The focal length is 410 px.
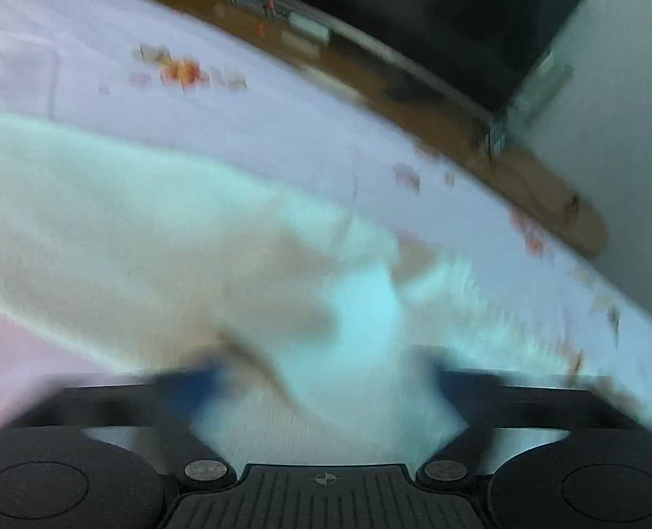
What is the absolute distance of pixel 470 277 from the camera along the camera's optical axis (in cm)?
29.1

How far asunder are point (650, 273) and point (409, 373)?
4.642 feet

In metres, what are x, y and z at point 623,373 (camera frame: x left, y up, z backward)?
(-0.312, -0.117, -0.335)

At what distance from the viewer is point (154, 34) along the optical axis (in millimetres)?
321

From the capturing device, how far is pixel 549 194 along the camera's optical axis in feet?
2.884

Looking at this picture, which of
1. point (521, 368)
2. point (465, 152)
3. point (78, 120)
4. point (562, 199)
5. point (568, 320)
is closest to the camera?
point (78, 120)

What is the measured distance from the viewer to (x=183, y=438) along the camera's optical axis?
0.236 feet

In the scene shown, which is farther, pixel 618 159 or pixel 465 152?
pixel 618 159

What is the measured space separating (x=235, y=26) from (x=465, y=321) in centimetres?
76.7

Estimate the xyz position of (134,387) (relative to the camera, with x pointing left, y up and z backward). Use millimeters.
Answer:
(46, -30, -87)

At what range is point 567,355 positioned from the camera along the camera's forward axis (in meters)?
0.299

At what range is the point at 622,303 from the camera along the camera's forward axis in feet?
1.474

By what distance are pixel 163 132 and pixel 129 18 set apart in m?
0.203

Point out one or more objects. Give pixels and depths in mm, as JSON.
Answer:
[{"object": "small white knitted garment", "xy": [107, 226], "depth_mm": 179}, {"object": "floral bed sheet", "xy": [53, 57], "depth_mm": 234}]

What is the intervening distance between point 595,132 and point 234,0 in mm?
1012

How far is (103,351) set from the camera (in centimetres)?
14.1

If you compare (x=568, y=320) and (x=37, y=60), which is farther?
(x=568, y=320)

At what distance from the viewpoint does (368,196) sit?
0.307 m
